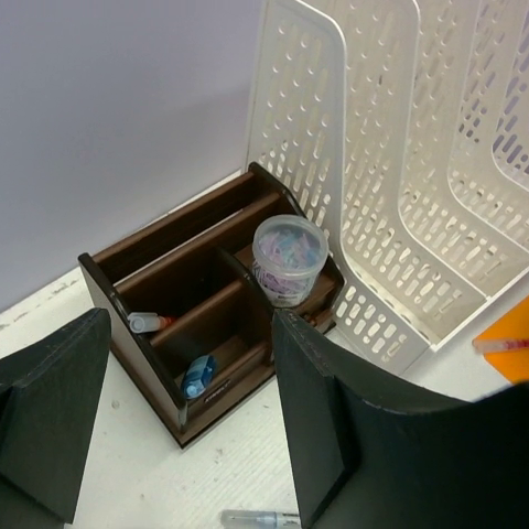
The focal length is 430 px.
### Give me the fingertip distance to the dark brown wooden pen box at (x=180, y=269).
202mm.

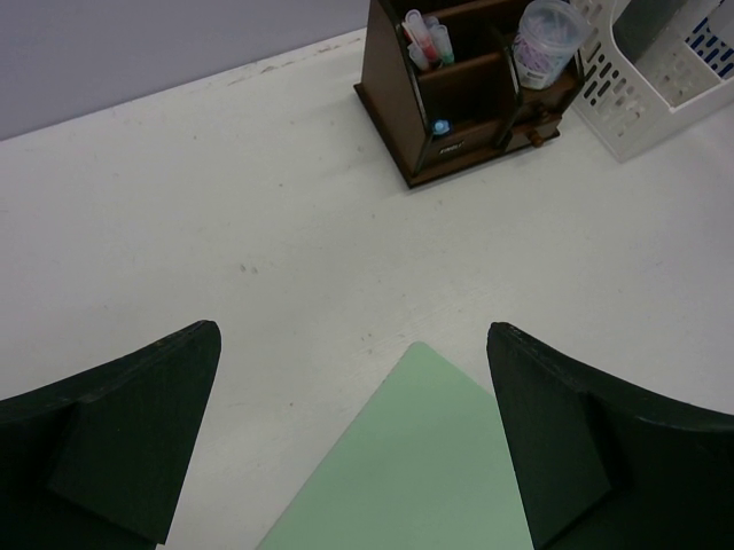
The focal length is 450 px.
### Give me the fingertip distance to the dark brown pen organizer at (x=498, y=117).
382mm.

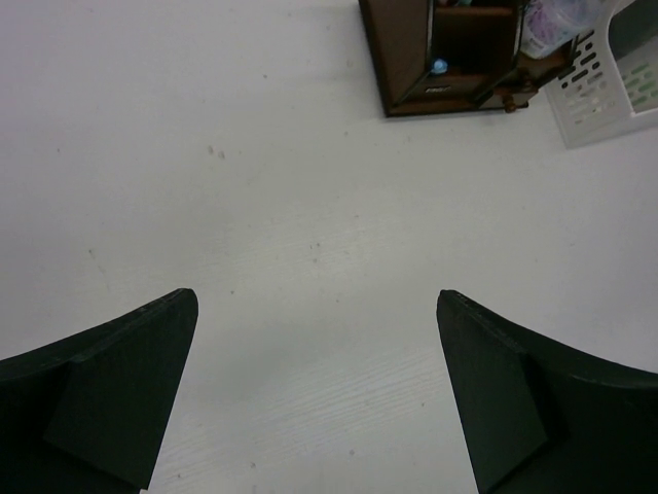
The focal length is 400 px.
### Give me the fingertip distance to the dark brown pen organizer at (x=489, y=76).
381mm.

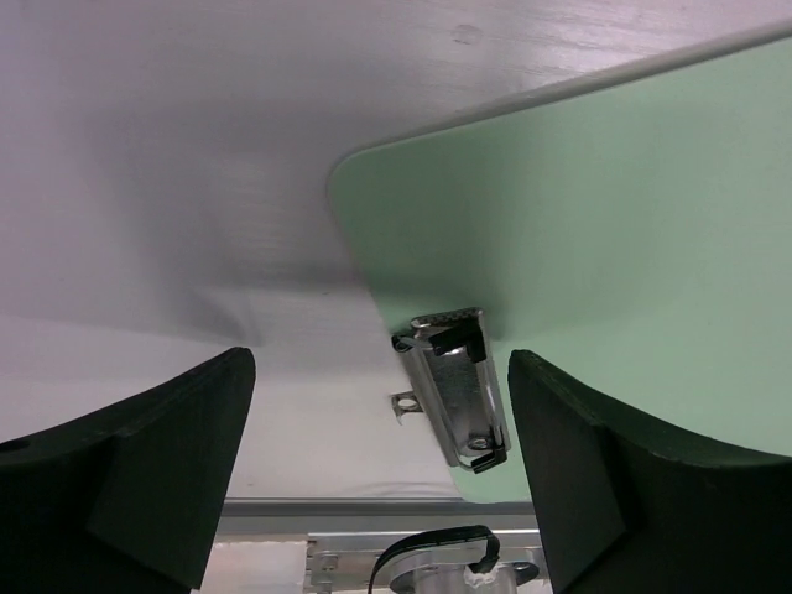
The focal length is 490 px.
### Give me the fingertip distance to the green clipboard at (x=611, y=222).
76mm.

